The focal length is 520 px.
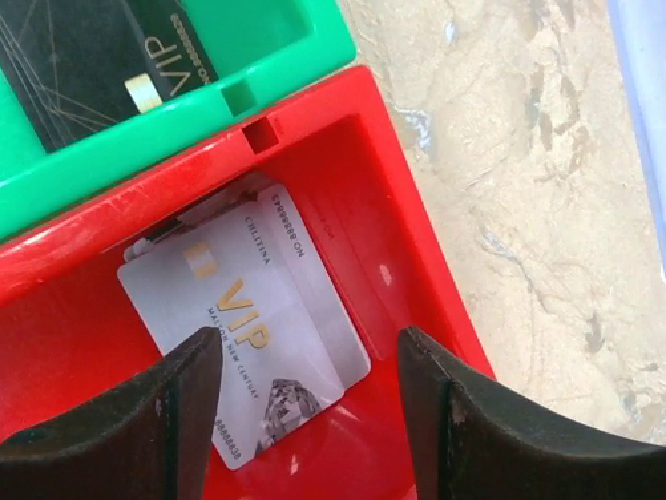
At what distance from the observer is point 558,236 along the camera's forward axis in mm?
282

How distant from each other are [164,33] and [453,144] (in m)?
0.14

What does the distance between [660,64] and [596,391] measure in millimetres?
192

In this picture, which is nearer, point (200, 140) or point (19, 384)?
point (200, 140)

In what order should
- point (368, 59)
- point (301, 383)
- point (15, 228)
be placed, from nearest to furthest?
point (15, 228) < point (301, 383) < point (368, 59)

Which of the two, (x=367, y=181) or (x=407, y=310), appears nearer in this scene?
(x=367, y=181)

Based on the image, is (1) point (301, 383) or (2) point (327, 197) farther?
(1) point (301, 383)

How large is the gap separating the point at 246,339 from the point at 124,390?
0.303 feet

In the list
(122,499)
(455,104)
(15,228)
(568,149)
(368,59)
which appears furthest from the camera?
(568,149)

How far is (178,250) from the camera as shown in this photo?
17.4 cm

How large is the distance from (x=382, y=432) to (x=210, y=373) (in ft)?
0.28

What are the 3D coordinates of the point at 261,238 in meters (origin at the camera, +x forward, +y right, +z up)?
(0.187, -0.026, 0.004)

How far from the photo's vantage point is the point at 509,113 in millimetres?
263

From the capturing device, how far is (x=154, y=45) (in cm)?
17.6

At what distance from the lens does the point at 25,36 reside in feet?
0.53

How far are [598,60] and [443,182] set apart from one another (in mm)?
123

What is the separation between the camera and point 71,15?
16.5 centimetres

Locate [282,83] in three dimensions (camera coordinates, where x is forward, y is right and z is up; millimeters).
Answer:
(126, -12, 39)

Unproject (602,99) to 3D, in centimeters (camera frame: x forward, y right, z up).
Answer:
(29.2, 14.6, 8.2)

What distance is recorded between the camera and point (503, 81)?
0.852ft

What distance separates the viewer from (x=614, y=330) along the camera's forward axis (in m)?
0.31

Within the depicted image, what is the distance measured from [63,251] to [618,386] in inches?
12.47

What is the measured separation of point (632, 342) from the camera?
314 mm
